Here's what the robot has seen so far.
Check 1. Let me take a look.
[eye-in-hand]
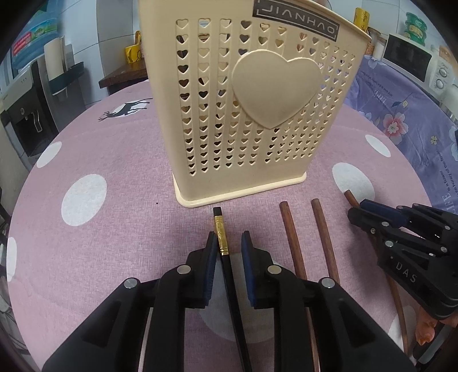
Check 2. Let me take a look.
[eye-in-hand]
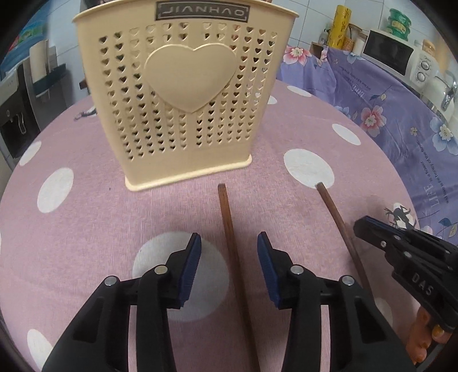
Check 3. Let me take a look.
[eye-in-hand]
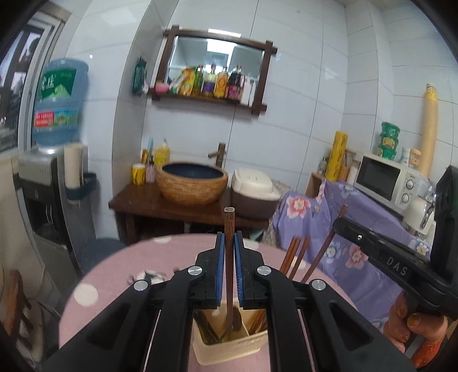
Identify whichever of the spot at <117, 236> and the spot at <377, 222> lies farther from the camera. The spot at <117, 236>.
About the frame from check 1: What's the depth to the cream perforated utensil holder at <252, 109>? 3.5 inches.
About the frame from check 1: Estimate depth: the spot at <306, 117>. 4.2 inches.
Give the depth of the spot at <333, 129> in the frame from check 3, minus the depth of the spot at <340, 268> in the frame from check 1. 42.3 inches.
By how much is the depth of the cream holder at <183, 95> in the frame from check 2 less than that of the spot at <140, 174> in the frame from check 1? 2.7 inches.
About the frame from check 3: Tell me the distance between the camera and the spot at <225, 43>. 34.7 inches.
